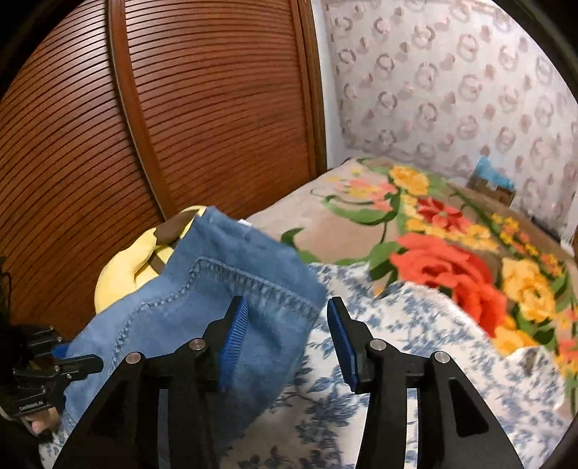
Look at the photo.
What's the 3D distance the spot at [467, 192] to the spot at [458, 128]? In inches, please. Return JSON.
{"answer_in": 25.4}
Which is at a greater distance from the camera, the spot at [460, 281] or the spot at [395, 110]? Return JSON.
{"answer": "spot at [395, 110]"}
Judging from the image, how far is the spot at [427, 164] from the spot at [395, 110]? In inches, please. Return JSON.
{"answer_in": 17.8}
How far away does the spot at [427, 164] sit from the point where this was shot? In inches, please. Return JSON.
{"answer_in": 53.4}
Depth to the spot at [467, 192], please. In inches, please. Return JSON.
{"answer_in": 31.8}
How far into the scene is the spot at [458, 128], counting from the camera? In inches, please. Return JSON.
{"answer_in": 41.1}
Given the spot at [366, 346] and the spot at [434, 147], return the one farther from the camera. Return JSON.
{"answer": "spot at [434, 147]"}
